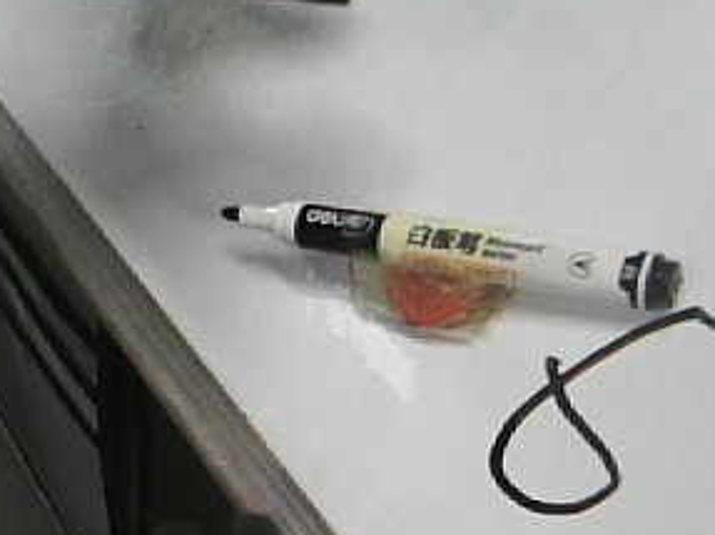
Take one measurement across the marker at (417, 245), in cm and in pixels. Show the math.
Actual size ~ 14.3 cm
Edges: (222, 215), (680, 286)
Apparent size = sqrt((680 - 222)**2 + (286 - 215)**2) = 463 px
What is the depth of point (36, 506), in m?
1.367
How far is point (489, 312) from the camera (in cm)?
34.6
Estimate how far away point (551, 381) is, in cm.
33.4
